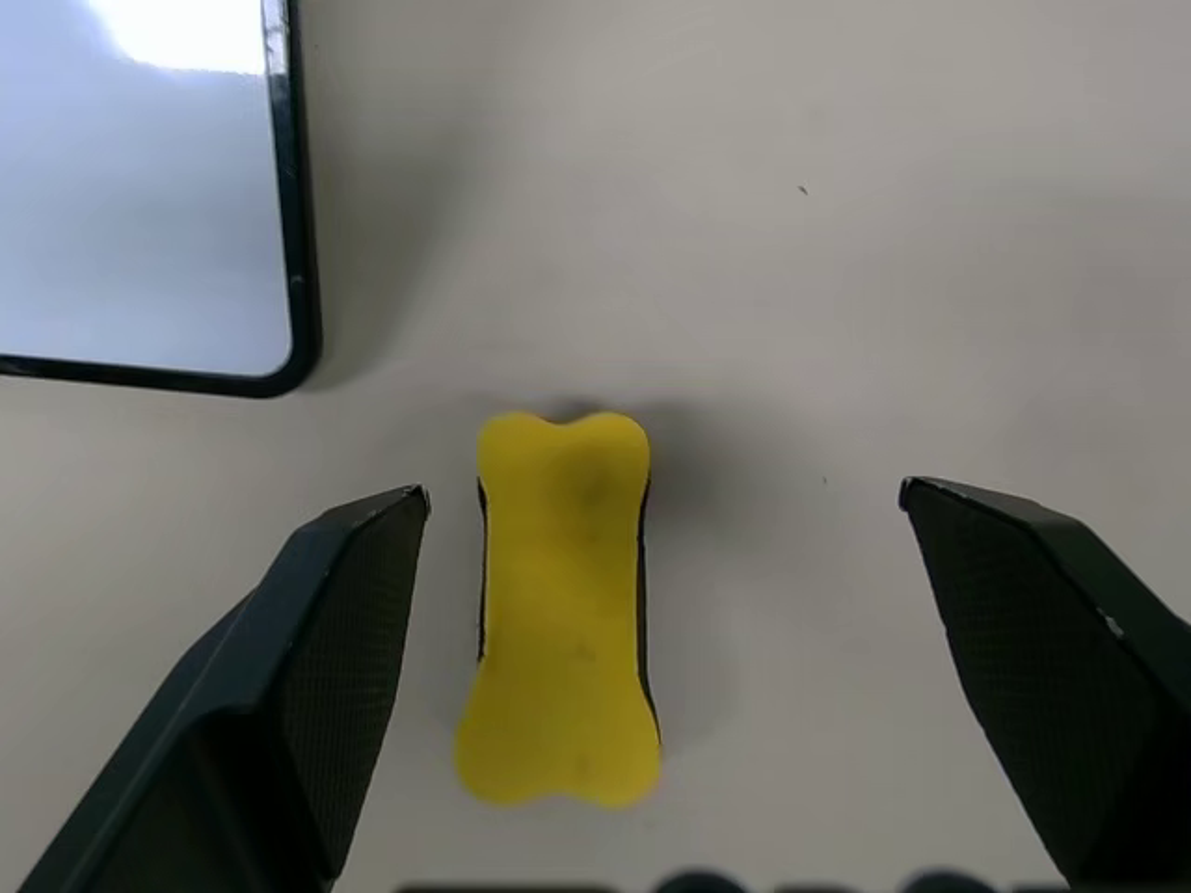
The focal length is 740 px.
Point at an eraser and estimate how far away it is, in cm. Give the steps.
Pixel: (561, 609)
Edges: (558, 423), (558, 793)
Apparent span = 793 - 423 = 370 px
True span ≈ 6.9 cm
Depth = focal length · true span / apparent span = 740 · 6.9 / 370 = 13.8 cm
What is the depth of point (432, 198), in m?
0.15
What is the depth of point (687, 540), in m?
0.16
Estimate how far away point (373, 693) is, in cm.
8.0
